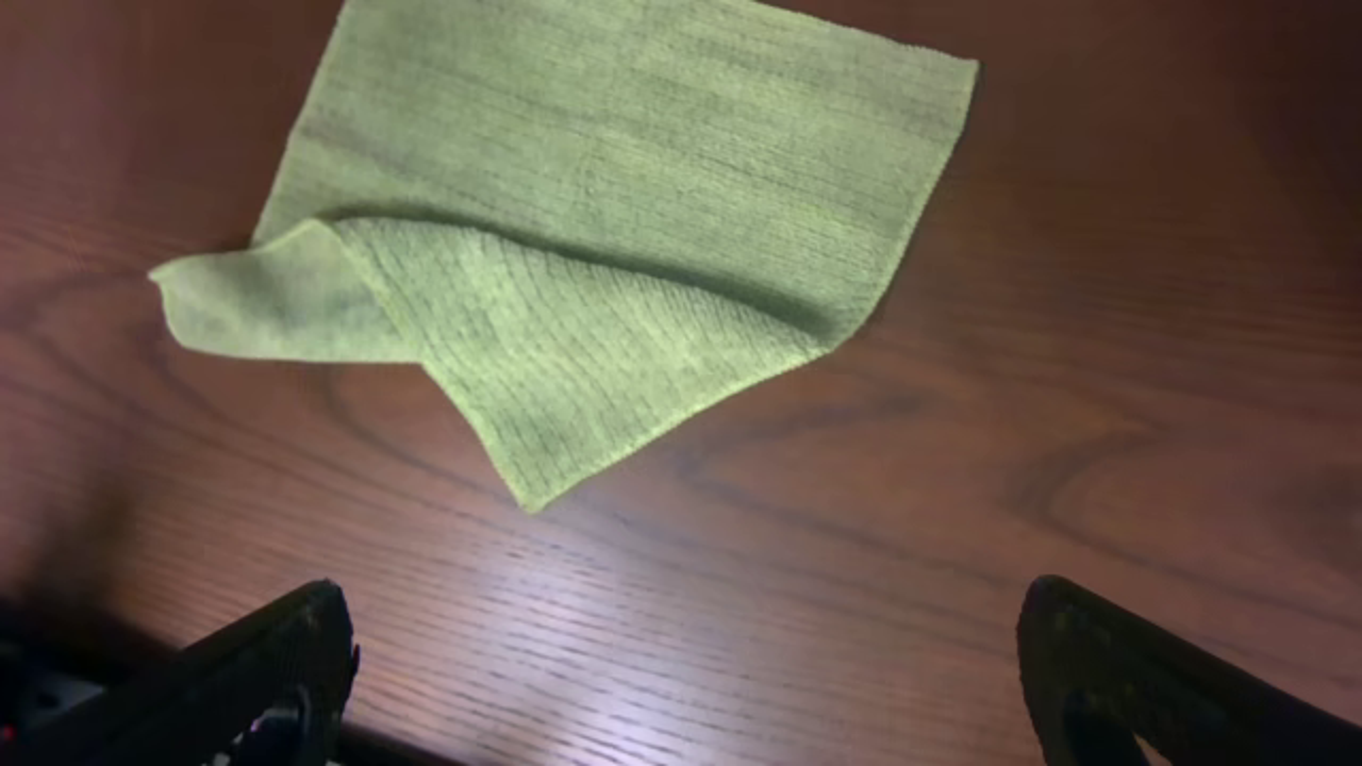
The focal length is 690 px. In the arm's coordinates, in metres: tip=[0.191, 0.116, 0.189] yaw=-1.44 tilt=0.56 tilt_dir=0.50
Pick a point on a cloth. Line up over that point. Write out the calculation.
Cloth: at (603, 184)
Where the gripper would land: (783, 505)
Offset right in the picture ≈ -0.081 m
Offset up in the picture ≈ 0.145 m
Picture right, in the arm's axes = (cos(yaw), sin(yaw)) = (cos(-1.44), sin(-1.44)) = (0.130, -0.991)
Picture up, in the arm's axes = (-sin(yaw), cos(yaw)) = (0.991, 0.130)
Move = offset right × picture right + offset up × picture up = -0.081 × (0.130, -0.991) + 0.145 × (0.991, 0.130) = (0.133, 0.099) m
Goal = tip + move = (0.191, 0.116) + (0.133, 0.099) = (0.324, 0.215) m
Distance to move = √(0.133² + 0.099²) = 0.166 m
Already lined up (within 0.02 m)? 0.166 ≥ 0.02, so no
